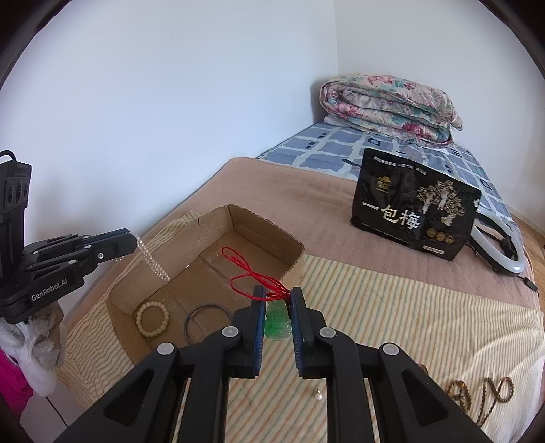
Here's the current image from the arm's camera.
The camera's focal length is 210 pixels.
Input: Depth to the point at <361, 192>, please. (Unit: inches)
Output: approx. 13.5 in
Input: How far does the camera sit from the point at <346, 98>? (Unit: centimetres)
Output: approx. 81.8 cm
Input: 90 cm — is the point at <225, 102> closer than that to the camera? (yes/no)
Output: yes
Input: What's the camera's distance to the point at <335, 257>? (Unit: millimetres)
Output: approx. 337 mm
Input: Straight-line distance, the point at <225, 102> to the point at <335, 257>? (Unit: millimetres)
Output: approx. 503 mm
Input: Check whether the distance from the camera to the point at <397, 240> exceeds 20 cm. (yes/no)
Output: yes
